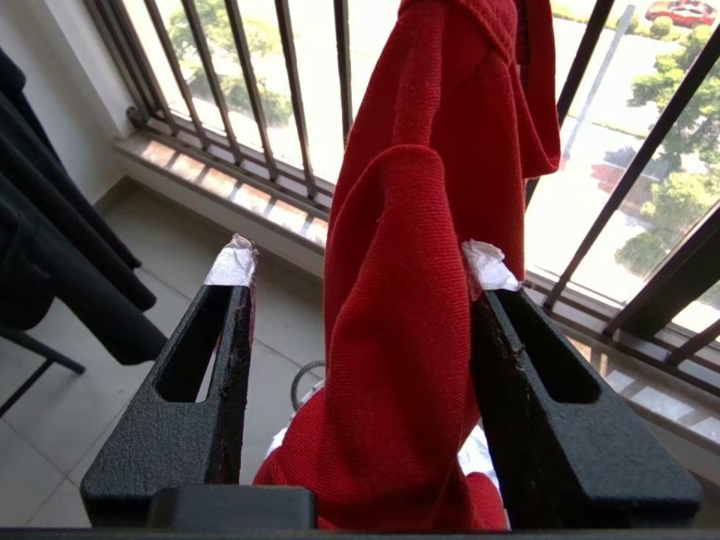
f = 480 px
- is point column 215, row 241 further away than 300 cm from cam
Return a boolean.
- false
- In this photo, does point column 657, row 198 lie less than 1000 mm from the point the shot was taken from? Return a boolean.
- true
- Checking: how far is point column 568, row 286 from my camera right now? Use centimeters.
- 108.7 cm
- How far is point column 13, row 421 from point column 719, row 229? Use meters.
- 1.734 m
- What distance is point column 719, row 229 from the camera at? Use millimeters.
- 771 mm
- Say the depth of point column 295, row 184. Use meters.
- 1.300 m
